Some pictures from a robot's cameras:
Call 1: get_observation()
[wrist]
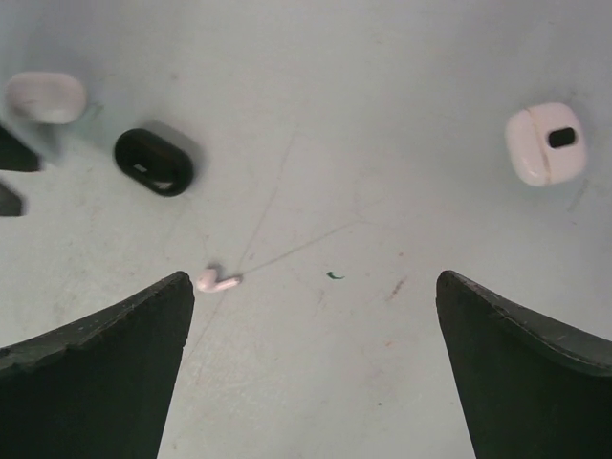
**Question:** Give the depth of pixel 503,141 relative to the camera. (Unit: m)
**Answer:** 0.289 metres.

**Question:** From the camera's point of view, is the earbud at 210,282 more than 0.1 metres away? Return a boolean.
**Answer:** True

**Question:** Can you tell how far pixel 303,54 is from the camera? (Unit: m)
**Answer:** 0.316 metres.

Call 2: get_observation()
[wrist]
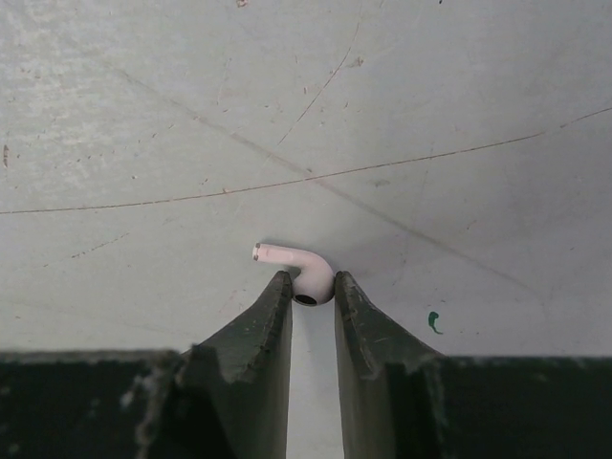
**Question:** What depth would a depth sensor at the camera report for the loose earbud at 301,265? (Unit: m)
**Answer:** 0.147 metres.

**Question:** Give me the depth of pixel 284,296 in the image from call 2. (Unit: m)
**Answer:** 0.117 metres.

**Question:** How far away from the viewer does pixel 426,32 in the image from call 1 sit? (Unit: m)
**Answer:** 0.301 metres.

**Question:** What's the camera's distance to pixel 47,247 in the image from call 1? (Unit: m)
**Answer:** 0.346 metres.

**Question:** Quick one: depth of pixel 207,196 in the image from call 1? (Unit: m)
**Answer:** 0.324 metres.

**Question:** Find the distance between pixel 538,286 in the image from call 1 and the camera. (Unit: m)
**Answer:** 0.280 metres.

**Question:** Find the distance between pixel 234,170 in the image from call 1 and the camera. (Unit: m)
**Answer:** 0.322 metres.

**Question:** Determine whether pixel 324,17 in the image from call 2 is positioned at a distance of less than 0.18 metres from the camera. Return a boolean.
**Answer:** True

